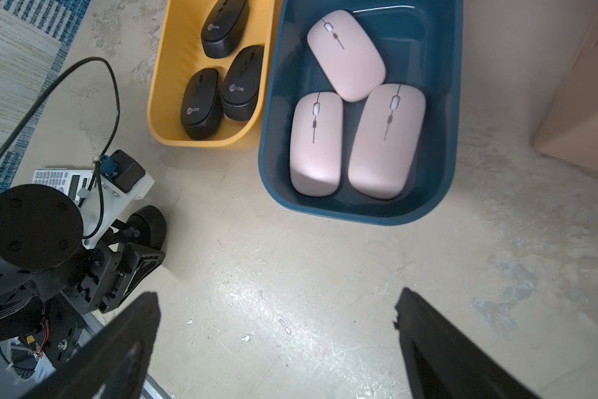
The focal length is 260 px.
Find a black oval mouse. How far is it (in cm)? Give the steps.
Position in the image: (223, 28)
Opposite edges: (206, 18), (243, 30)
Span in the image = √((243 − 206)² + (30 − 18)²) = 39 px
Actual span ≈ 5.5 cm
Distance from the camera = focal length × actual span / span in the image = 260 × 5.5 / 39 = 36.7 cm
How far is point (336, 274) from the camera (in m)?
0.27
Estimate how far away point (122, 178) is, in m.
0.27
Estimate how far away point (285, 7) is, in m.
0.28
